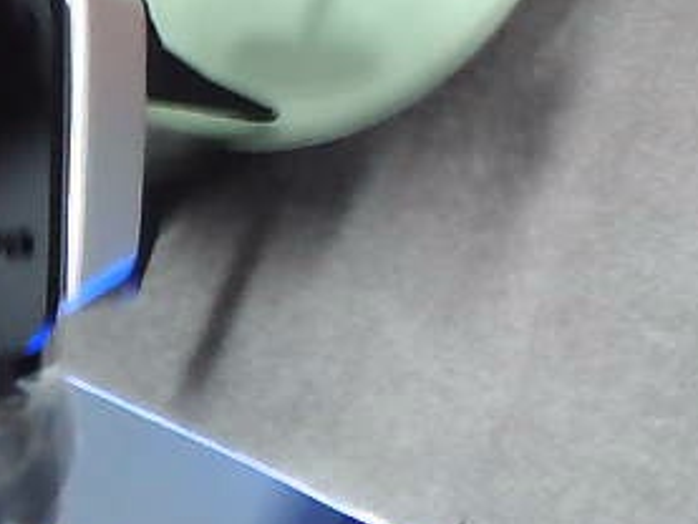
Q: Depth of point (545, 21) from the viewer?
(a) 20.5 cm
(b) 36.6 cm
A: (b)
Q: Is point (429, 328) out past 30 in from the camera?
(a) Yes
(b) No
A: (b)
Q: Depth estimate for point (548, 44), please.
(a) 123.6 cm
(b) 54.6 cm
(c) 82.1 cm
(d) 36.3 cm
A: (d)
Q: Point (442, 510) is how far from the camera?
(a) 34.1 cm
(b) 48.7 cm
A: (a)
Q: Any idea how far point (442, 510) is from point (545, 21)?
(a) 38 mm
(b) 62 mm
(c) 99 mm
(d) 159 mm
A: (d)
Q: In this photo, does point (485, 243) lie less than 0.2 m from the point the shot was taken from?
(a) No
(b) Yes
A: (a)
